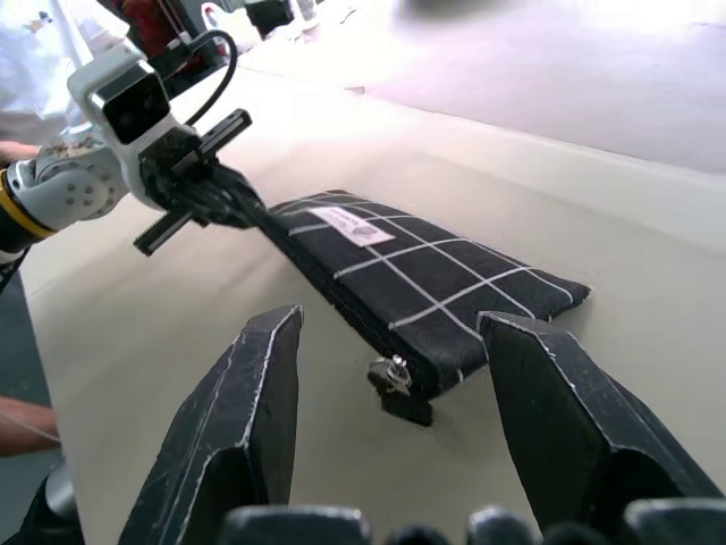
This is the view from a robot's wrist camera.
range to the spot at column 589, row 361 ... 2.8 inches
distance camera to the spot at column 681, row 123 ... 11.3 inches
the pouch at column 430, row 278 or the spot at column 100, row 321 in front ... The pouch at column 430, row 278
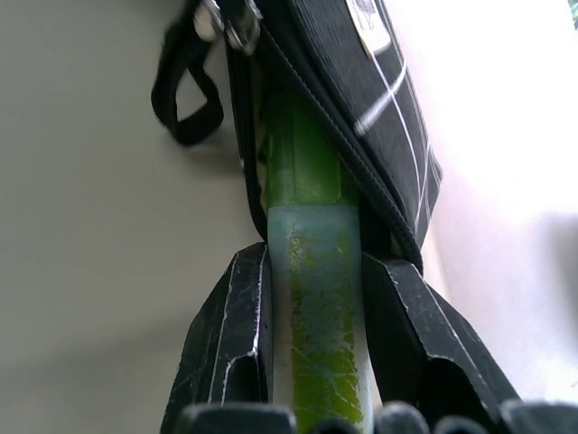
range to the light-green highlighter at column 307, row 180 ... 3.5 inches
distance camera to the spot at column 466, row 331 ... 2.5 inches
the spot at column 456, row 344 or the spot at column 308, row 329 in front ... The spot at column 456, row 344
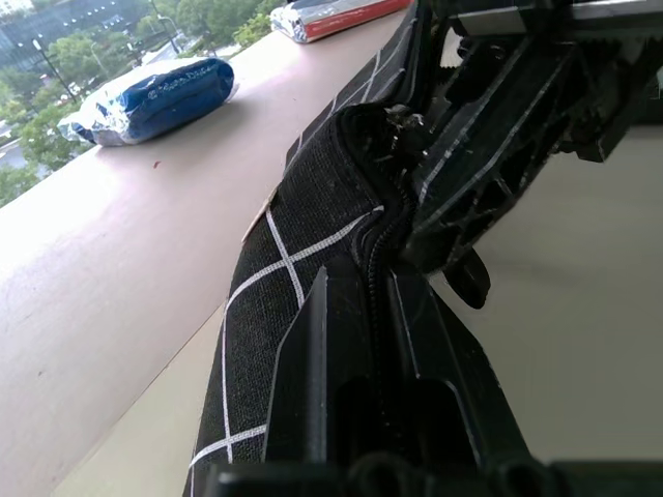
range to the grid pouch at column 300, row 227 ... 4.7 inches
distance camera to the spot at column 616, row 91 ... 4.3 inches
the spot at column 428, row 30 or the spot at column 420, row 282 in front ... The spot at column 420, row 282
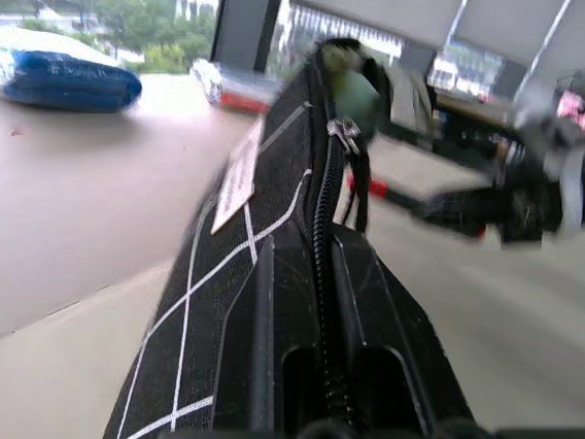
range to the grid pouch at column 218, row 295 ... 4.8 inches
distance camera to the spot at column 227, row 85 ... 22.7 inches
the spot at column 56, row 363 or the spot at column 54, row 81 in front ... The spot at column 56, row 363
